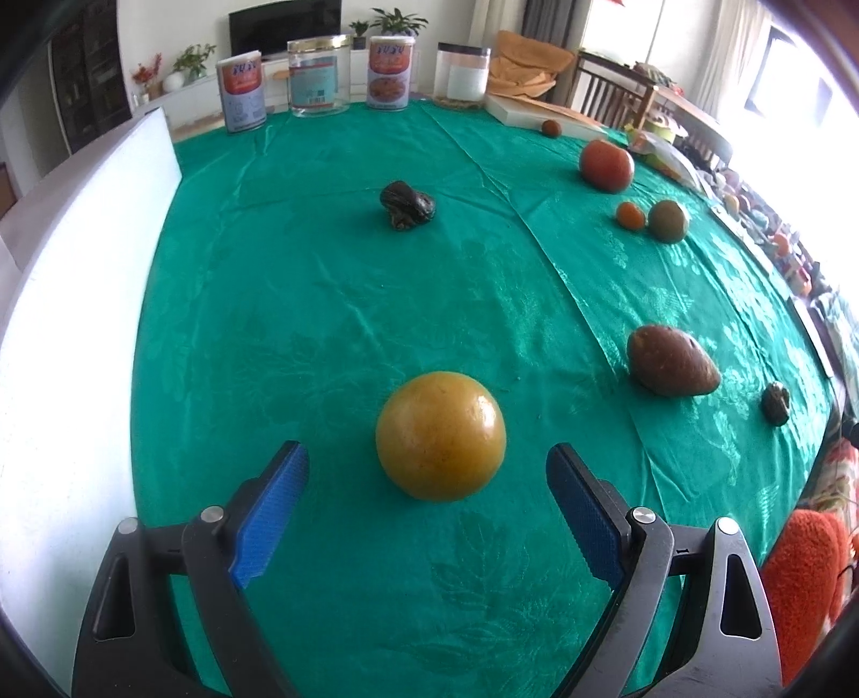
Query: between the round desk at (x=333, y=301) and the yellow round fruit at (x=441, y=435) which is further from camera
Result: the round desk
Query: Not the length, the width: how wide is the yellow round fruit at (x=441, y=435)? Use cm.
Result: about 4.5cm
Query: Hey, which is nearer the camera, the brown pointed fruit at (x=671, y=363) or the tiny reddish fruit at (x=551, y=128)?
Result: the brown pointed fruit
